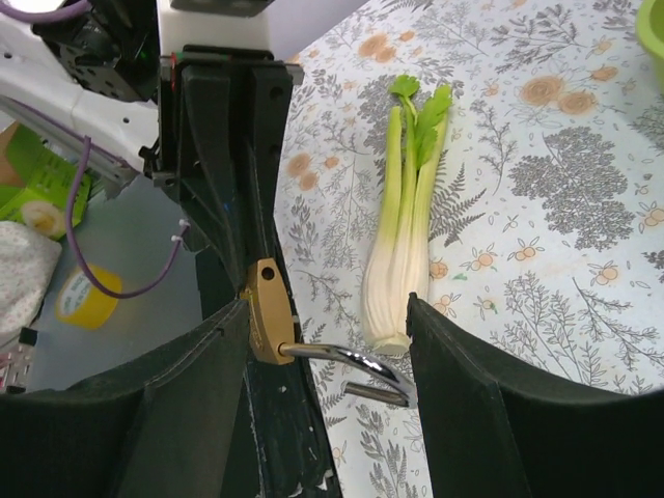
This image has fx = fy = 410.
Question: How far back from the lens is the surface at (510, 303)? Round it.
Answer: 34 cm

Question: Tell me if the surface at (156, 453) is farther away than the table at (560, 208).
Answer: no

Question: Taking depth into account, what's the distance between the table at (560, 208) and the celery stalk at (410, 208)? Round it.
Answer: 13 cm

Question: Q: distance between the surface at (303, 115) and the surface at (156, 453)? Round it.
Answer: 59 cm

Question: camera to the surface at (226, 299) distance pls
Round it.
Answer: 51 cm

